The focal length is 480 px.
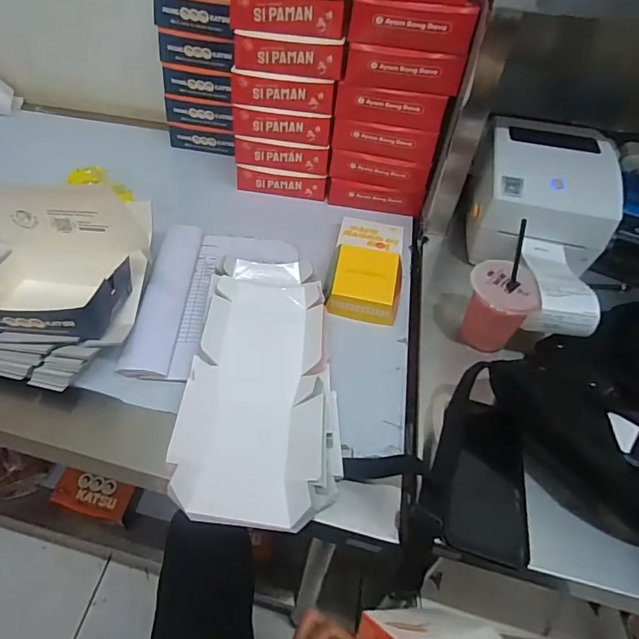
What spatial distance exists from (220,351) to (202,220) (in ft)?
1.20

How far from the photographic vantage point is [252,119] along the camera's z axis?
31.76 inches

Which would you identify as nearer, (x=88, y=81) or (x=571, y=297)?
(x=571, y=297)

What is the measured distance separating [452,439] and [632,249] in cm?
49.3

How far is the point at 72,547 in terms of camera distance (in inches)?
45.95

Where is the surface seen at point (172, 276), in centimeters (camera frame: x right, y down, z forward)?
(-23.8, -7.1, 73.5)

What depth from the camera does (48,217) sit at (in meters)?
0.61

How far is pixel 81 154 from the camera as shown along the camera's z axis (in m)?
0.98

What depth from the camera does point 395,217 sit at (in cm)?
91.3

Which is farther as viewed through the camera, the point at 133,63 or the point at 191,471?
the point at 133,63

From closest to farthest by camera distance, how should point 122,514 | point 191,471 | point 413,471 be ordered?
point 191,471
point 413,471
point 122,514

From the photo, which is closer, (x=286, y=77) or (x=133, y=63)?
(x=286, y=77)

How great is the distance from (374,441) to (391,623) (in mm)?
230

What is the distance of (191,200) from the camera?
3.016 ft

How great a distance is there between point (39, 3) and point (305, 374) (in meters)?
1.07

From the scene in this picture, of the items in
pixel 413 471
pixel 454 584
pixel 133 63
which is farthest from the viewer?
pixel 133 63

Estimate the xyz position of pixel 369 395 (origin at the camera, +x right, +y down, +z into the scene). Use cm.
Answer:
(6.1, 9.4, 65.8)

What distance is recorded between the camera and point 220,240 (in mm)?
809

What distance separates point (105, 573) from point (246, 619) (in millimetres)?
759

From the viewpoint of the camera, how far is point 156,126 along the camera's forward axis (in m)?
1.07

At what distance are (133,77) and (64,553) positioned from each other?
1179mm

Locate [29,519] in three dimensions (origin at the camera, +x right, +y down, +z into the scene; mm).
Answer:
(-686, 464, 1119)

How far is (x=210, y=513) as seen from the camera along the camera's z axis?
51.6cm
